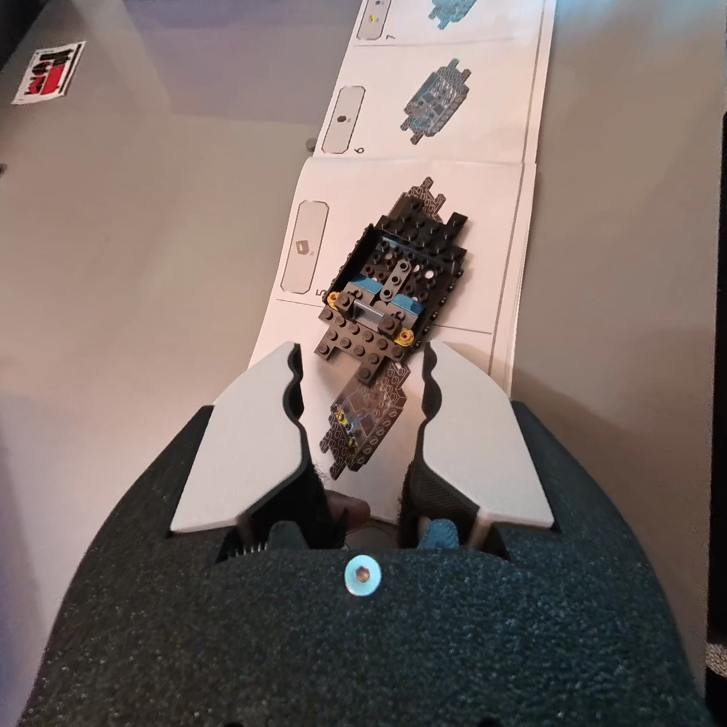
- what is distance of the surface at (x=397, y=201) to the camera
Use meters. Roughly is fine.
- 0.17 meters
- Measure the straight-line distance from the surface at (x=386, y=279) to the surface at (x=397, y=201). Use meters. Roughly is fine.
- 0.05 meters
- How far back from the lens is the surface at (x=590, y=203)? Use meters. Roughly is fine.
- 0.15 meters
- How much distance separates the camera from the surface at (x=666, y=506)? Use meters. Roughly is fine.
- 0.12 meters
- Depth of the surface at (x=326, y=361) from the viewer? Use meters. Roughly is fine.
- 0.16 meters
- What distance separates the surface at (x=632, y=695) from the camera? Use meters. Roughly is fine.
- 0.04 meters
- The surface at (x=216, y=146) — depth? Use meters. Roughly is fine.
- 0.21 meters
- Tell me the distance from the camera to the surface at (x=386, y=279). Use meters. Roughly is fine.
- 0.16 meters
